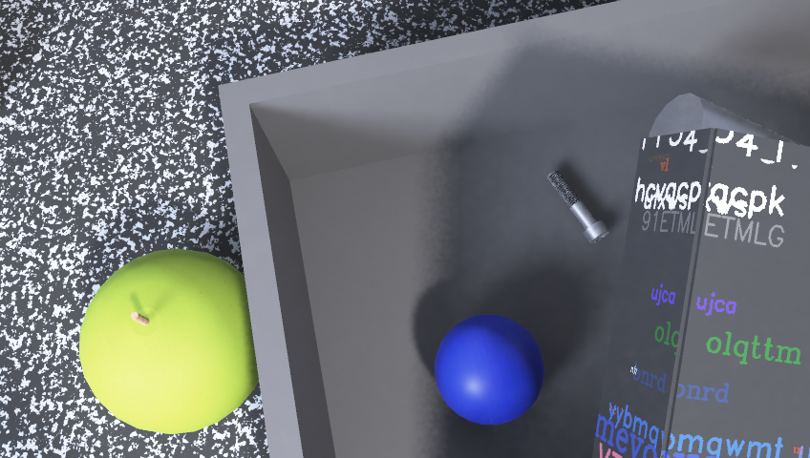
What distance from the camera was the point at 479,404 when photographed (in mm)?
273

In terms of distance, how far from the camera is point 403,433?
1.000 feet

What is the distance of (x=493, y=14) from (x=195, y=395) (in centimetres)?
22.3

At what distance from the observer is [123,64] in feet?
1.222

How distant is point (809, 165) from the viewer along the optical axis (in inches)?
6.85

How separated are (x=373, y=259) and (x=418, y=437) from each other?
0.077 m

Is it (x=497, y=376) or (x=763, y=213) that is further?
(x=497, y=376)

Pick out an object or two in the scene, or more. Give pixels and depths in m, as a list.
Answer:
- ball (489, 369): 0.270 m

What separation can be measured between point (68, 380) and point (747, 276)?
0.271 m

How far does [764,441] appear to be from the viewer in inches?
6.85

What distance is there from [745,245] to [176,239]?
24.6cm

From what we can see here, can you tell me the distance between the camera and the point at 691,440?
170mm

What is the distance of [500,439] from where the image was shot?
0.302m

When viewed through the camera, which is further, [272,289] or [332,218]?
[332,218]

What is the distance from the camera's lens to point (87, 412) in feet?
1.044

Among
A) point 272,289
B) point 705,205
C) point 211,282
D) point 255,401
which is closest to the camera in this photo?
point 705,205

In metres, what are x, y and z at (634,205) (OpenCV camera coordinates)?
(0.059, -0.006, 0.197)

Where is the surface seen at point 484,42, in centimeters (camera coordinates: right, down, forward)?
(2.9, -6.8, 27.8)
